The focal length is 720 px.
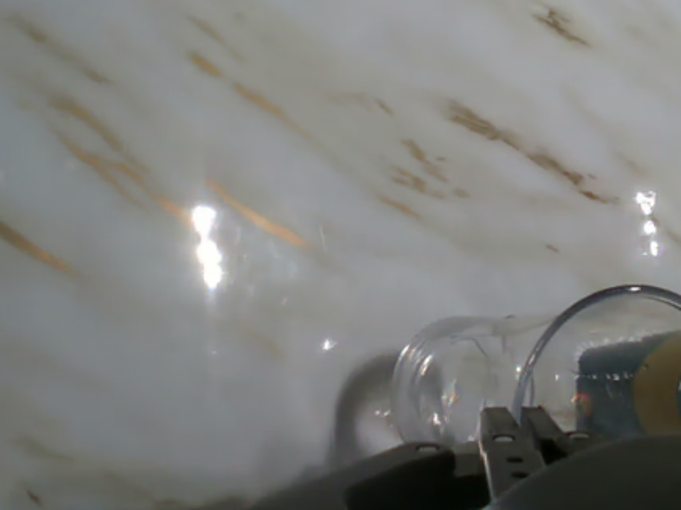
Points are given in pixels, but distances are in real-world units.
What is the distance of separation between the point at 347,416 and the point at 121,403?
0.400 ft

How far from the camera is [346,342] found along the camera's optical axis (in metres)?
0.42

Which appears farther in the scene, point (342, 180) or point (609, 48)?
point (609, 48)

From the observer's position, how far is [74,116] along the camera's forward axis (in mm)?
407

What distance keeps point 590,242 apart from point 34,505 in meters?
0.35

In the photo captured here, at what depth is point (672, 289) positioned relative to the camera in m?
0.48

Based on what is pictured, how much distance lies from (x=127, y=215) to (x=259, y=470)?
0.513 ft

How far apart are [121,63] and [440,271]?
21.8 centimetres

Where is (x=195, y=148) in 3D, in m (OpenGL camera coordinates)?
(-0.082, 0.060, -0.419)

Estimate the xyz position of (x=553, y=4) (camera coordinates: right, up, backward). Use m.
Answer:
(0.144, 0.170, -0.485)

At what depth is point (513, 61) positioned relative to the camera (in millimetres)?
473

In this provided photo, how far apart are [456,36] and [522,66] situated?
0.05m

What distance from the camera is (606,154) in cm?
47.9

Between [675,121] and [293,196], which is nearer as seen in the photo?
[293,196]

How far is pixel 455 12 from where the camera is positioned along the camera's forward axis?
18.43 inches

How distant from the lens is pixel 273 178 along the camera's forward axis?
1.398 ft

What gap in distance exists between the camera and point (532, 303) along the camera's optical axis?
1.481 feet

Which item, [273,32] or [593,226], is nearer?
[273,32]

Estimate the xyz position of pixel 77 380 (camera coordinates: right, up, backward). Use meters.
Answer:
(-0.135, -0.065, -0.388)

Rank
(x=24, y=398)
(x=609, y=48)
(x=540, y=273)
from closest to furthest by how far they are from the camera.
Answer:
(x=24, y=398)
(x=540, y=273)
(x=609, y=48)

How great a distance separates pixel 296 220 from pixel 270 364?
0.08 metres

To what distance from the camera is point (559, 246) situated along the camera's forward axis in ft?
1.51

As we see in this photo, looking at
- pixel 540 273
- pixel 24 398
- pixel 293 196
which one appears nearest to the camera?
pixel 24 398
